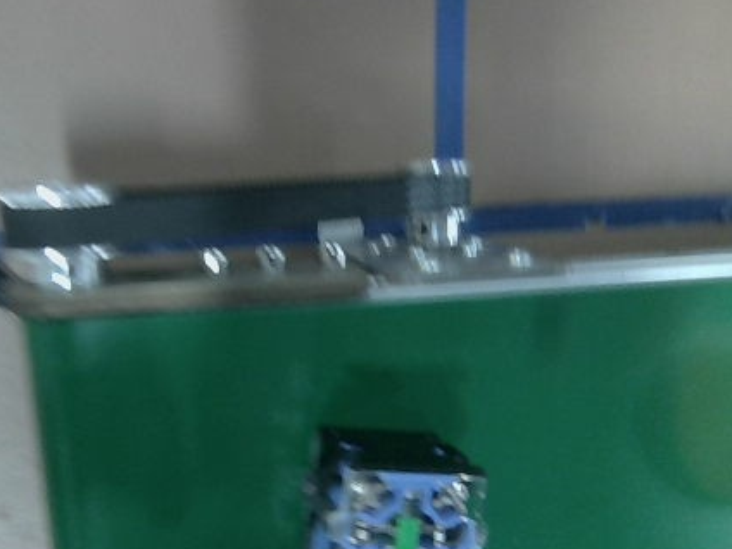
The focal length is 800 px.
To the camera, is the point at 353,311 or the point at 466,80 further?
the point at 466,80

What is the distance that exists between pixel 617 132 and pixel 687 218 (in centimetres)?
4.3

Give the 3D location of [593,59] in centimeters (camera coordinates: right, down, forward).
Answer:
(7.3, -6.9, 27.2)

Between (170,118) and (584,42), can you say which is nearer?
(170,118)

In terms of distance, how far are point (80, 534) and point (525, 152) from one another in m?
0.18

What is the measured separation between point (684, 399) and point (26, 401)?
191 mm

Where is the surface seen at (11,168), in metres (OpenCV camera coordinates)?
(-0.102, -0.031, 0.226)

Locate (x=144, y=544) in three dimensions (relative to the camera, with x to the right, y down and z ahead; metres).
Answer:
(-0.053, 0.065, 0.184)

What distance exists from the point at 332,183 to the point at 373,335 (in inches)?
1.61

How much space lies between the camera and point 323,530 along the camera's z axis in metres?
0.19

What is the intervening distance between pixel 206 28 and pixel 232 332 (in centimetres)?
10.2

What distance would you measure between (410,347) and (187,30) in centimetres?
11.5

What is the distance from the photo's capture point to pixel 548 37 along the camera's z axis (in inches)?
10.48

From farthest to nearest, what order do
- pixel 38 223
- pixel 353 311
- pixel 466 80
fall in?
pixel 466 80 → pixel 353 311 → pixel 38 223

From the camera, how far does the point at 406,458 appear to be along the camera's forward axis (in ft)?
0.63

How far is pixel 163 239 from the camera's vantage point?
0.18m

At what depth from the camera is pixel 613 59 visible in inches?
10.80

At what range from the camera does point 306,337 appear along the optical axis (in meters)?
0.19

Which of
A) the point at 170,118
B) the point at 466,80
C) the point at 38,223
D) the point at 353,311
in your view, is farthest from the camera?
the point at 466,80

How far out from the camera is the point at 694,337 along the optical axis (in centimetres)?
21.8

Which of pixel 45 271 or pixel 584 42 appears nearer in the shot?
pixel 45 271

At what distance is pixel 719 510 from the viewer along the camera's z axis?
0.759ft

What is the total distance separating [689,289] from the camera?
8.41 inches
